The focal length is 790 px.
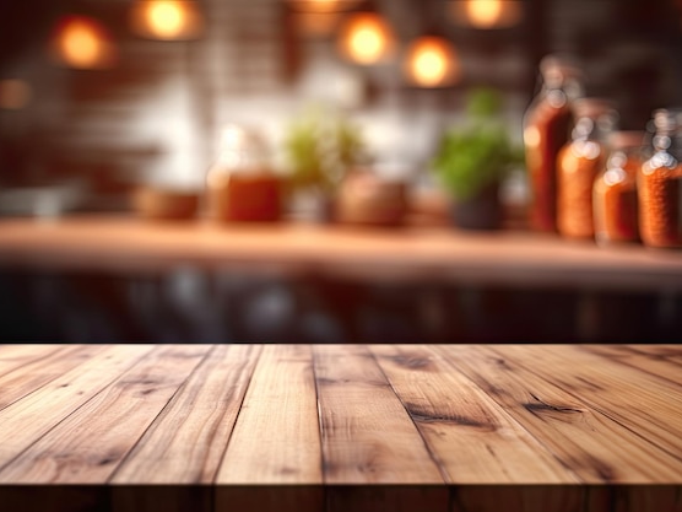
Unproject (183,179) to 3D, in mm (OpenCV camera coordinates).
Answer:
(-958, -462, 4832)

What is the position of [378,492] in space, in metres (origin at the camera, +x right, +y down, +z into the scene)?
(0.03, 0.16, 0.55)

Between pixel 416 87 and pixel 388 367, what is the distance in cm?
421

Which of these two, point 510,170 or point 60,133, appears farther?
point 60,133

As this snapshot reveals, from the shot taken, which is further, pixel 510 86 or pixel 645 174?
pixel 510 86

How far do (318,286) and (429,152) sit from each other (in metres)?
3.39

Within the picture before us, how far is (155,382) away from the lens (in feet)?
2.78

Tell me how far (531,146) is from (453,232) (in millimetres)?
341

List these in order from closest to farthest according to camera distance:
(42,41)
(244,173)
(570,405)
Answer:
(570,405) < (244,173) < (42,41)

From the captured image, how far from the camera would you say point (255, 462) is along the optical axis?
589 millimetres

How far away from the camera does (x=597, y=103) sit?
1.74 metres

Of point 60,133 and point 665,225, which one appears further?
point 60,133

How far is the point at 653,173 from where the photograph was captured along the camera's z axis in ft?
4.94

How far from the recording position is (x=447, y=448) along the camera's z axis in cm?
62

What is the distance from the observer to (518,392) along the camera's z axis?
2.63 feet

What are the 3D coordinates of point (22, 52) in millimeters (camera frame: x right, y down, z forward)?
(-1728, -1106, 4322)

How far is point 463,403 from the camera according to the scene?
76 cm

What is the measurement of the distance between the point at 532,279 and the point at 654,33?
12.5 ft

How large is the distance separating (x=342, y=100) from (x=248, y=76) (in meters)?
0.59

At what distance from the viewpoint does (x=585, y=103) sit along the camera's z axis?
1807mm

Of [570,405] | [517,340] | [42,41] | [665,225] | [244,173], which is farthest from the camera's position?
[42,41]

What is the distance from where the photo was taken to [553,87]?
6.23ft

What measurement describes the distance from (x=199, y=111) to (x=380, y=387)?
4.09 m
